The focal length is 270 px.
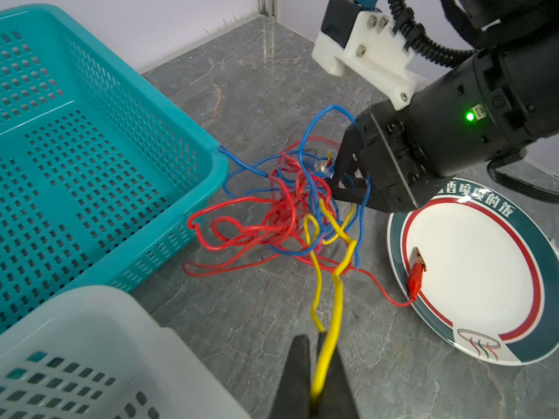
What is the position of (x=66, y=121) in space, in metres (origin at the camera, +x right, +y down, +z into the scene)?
(-0.286, -0.112, 0.398)

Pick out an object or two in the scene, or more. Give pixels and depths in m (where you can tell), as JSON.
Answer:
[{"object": "teal basket", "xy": [216, 162], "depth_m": 0.235}, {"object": "plate", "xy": [482, 277], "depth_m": 0.289}, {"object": "yellow cable", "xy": [338, 303]}, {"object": "table", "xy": [250, 336], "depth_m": 0.269}, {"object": "cables", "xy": [283, 213]}]

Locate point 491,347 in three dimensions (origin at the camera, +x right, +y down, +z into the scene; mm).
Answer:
(204, 123, 246)

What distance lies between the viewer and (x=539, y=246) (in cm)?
29.2

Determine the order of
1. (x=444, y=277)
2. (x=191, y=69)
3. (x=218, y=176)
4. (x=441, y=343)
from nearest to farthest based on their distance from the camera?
(x=218, y=176) < (x=441, y=343) < (x=444, y=277) < (x=191, y=69)

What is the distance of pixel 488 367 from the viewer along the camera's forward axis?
252 millimetres

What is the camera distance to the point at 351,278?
29.5 cm

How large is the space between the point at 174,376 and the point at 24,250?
10.09 inches

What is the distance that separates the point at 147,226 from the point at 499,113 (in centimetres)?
22.4

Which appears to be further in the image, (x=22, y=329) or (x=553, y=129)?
(x=22, y=329)

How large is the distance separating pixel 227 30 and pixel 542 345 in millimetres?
654

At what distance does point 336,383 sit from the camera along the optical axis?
71 millimetres

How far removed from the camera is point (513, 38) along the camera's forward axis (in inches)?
4.42

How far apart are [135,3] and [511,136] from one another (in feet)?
1.746

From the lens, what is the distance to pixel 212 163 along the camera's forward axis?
0.789 feet

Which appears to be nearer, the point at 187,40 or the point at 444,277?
the point at 444,277

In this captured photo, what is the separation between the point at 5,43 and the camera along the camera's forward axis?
0.346 m

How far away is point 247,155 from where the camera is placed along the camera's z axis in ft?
1.237
